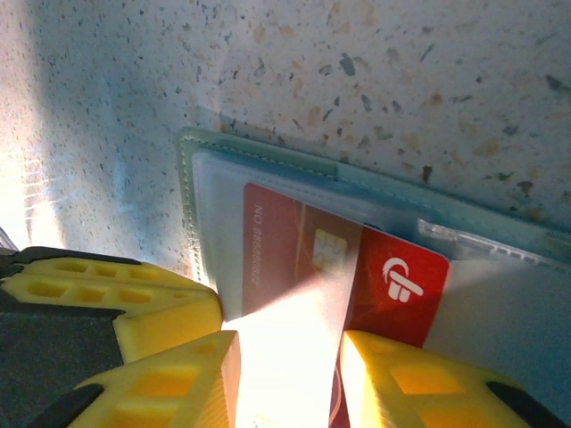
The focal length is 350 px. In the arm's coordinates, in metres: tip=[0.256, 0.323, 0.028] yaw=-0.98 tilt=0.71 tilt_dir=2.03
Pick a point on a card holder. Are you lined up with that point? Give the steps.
Card holder: pixel (502, 320)
Where the gripper would land if it went straight down: (314, 328)
Gap right in the image ≈ 0.043 m
Gap up in the image ≈ 0.022 m
Image right, in the arm's axes = (cos(yaw), sin(yaw)) = (cos(-0.98), sin(-0.98)) = (0.557, -0.830)
Image up, in the arm's axes = (-sin(yaw), cos(yaw)) = (0.830, 0.557)
Move = gap right · image right + gap up · image up = 0.043 · (0.557, -0.830) + 0.022 · (0.830, 0.557) = (0.042, -0.023) m
New position = tip + move = (0.256, 0.323) + (0.042, -0.023) = (0.298, 0.300) m
Length of the move = √(0.042² + (-0.023)²) = 0.048 m
Lined up (within 0.02 m)? 0.048 ≥ 0.02, so no
